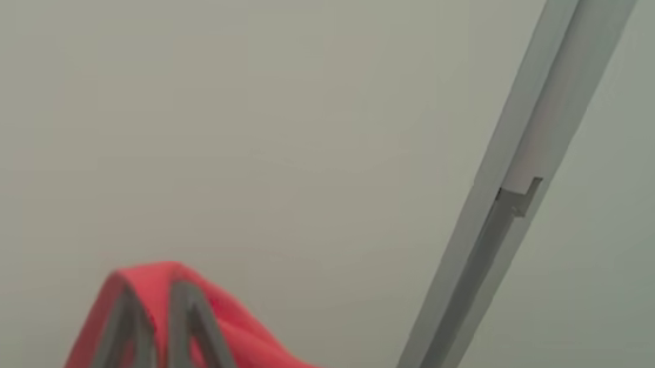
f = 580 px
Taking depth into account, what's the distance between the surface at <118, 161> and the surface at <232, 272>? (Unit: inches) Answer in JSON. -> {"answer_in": 4.9}
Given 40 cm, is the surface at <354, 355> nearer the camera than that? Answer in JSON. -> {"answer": false}
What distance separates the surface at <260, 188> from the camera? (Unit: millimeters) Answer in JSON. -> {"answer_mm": 416}
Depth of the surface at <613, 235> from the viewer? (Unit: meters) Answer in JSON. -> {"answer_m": 0.575}
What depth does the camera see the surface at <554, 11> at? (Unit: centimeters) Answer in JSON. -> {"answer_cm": 46.6}
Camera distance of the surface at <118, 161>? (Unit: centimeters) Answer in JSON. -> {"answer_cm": 36.5}
